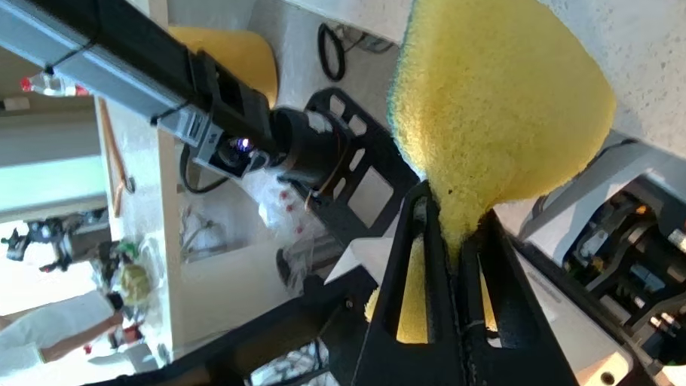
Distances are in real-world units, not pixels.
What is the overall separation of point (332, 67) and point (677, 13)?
1806mm

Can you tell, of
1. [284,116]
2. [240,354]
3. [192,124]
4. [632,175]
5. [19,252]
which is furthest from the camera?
[19,252]

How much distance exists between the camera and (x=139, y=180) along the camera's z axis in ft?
4.868

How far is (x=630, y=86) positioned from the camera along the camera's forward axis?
340mm

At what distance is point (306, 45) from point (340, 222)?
1.682 m

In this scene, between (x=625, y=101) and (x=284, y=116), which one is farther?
(x=284, y=116)

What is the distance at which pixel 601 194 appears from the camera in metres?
0.987

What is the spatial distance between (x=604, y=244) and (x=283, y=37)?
1737mm

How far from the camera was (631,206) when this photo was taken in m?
0.953

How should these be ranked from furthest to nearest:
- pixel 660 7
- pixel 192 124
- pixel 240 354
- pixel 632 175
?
pixel 632 175, pixel 192 124, pixel 660 7, pixel 240 354

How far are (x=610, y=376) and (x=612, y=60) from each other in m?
0.270

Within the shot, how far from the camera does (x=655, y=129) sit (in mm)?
331

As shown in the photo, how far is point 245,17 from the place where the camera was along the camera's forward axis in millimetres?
2552

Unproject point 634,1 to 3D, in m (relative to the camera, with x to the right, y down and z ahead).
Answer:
(0.204, -0.135, 0.327)

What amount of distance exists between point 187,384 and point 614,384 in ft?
1.160

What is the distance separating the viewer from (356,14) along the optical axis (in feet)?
1.857

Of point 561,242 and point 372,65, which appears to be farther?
point 372,65

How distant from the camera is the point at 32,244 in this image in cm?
423.1

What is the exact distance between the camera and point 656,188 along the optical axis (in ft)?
2.951

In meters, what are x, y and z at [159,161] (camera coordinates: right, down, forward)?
(-0.458, -0.078, 1.301)

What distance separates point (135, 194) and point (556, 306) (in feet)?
4.557

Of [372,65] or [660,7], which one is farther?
[372,65]

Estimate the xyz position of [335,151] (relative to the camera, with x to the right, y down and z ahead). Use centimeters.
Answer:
(-0.7, -5.2, 61.9)
